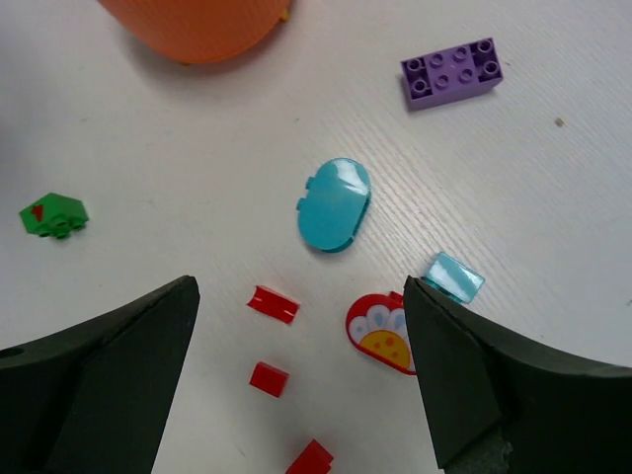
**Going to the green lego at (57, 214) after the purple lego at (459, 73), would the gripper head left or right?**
Left

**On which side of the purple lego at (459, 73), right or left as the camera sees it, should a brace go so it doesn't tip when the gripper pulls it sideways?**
Left

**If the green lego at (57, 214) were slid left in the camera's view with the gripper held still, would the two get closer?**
No

